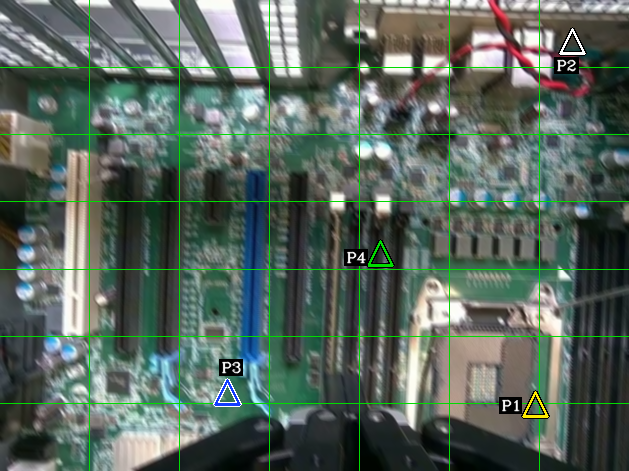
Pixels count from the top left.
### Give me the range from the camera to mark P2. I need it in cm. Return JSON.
{"result_cm": 17.2}

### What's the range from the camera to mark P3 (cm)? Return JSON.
{"result_cm": 19.4}

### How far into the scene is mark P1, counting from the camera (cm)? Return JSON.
{"result_cm": 19.3}

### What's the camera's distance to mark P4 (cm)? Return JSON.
{"result_cm": 18.8}

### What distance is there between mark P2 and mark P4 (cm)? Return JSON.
{"result_cm": 12.8}

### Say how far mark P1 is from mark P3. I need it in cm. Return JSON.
{"result_cm": 15.6}

